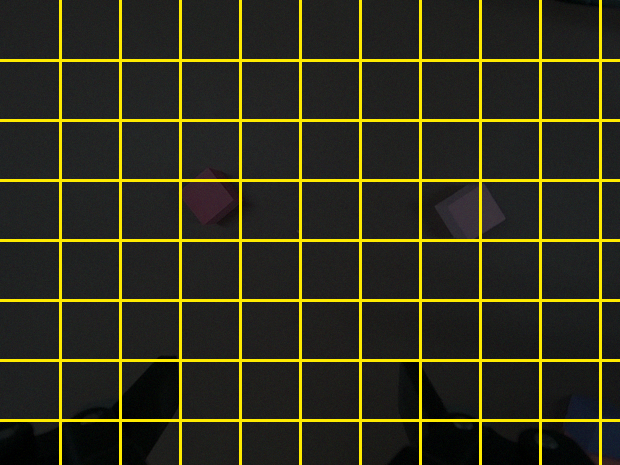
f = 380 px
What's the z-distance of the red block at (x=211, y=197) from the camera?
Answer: The distance between the lens and the red block at (x=211, y=197) is 0.542 metres.
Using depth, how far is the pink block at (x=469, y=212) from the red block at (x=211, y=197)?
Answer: distance from the pink block at (x=469, y=212) to the red block at (x=211, y=197) is roughly 0.365 metres
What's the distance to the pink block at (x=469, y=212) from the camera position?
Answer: The estimated depth of the pink block at (x=469, y=212) from the camera is 0.520 metres.
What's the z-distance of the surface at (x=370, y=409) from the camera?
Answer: Measured from the camera, the surface at (x=370, y=409) is 0.615 metres away.
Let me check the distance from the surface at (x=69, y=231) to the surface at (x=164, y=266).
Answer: A string stretched from the surface at (x=69, y=231) to the surface at (x=164, y=266) would measure 0.169 metres.
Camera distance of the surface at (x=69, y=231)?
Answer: Along the camera's viewing axis, the surface at (x=69, y=231) is 0.614 metres out.
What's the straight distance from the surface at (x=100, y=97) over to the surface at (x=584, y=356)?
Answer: The estimated distance from the surface at (x=584, y=356) to the surface at (x=100, y=97) is 0.877 metres.
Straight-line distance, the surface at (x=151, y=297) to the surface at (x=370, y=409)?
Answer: The direct distance between the surface at (x=151, y=297) and the surface at (x=370, y=409) works out to 0.404 metres.
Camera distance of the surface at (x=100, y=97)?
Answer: The range from the camera to the surface at (x=100, y=97) is 0.595 metres.
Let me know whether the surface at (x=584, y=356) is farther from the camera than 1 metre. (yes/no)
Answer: No.
